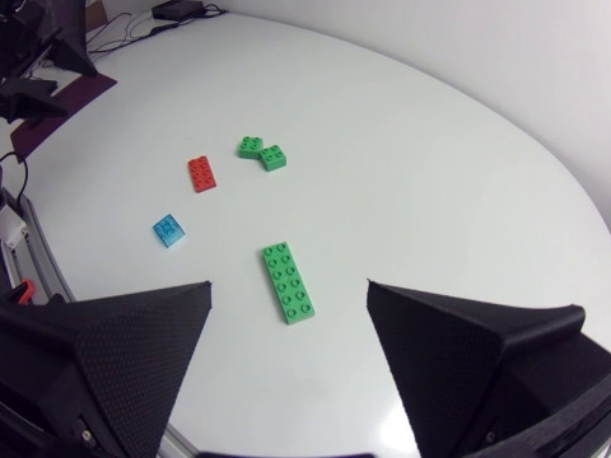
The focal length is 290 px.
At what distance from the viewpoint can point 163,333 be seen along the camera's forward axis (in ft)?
0.25

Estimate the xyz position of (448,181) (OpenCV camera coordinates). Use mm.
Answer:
(240, -77, 438)

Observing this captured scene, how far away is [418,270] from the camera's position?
14.04 inches

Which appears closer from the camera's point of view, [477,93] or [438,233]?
[438,233]

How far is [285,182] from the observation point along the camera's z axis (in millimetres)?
419

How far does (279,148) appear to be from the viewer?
16.90 inches

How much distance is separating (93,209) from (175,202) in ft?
0.51

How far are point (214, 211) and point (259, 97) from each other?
0.916 feet

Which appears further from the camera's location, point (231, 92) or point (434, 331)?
point (231, 92)

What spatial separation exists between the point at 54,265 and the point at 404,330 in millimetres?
460

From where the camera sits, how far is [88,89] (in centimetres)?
58.0

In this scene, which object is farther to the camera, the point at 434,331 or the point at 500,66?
the point at 500,66

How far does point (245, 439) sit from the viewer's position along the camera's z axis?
0.25 meters

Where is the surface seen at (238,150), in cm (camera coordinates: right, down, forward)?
(-10.3, -12.1, 43.0)

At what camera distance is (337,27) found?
69.6 cm

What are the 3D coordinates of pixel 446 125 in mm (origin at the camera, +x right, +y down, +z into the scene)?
(291, -209, 518)

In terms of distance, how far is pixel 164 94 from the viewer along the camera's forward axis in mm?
540

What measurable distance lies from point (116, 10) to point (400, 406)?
2220 mm

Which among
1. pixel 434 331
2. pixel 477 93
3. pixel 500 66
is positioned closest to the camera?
pixel 434 331

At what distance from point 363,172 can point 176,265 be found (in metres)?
0.30

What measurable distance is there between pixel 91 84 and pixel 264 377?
0.88 metres

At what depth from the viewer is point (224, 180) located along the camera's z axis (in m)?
0.42

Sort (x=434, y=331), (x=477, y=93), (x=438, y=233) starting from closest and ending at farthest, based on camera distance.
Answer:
1. (x=434, y=331)
2. (x=438, y=233)
3. (x=477, y=93)
